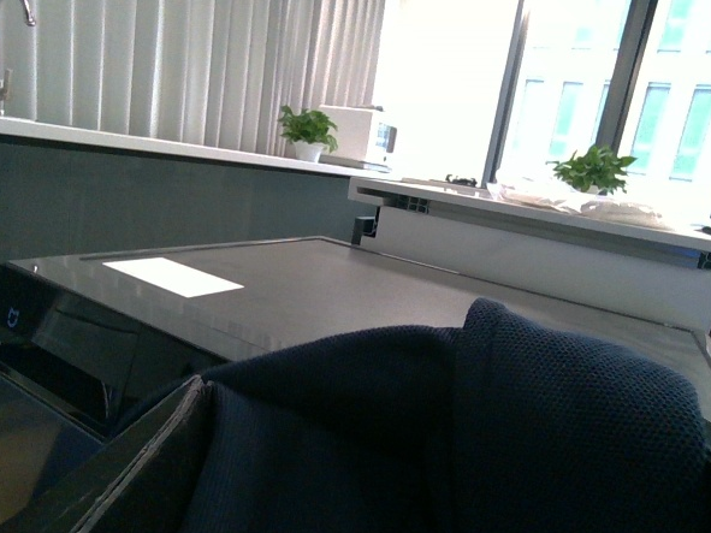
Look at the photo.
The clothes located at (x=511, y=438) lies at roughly 76 mm from the camera.
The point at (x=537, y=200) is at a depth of 770 mm.
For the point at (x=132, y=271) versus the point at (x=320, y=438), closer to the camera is the point at (x=320, y=438).
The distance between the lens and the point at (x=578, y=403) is 72 mm.
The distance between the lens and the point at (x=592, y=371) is 74 mm.
